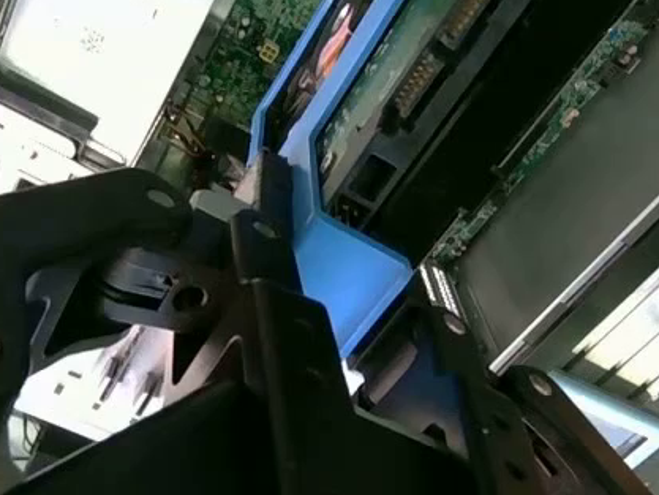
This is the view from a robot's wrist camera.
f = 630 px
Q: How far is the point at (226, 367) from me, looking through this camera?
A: Approximately 90 mm.
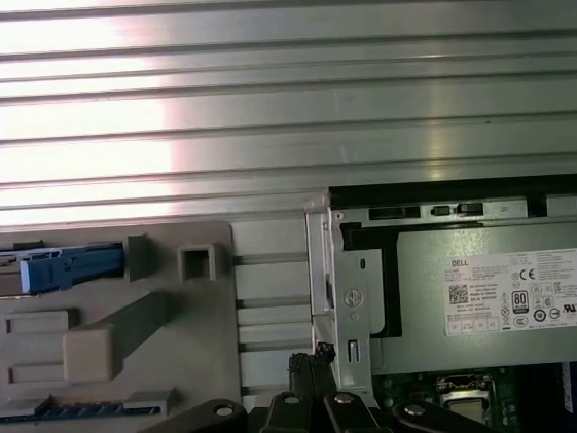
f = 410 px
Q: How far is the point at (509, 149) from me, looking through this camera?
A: Approximately 382 mm.
